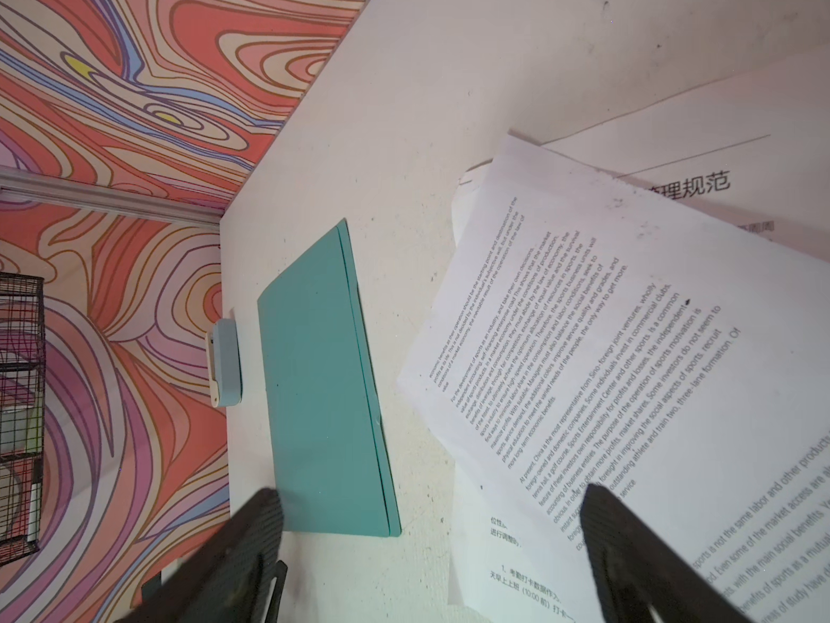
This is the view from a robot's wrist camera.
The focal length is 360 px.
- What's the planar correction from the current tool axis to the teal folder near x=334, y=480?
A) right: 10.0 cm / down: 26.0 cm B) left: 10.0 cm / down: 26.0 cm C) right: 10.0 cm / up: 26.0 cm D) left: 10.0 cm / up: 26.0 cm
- B)
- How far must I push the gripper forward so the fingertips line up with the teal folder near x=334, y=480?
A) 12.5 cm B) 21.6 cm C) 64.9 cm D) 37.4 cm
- B)
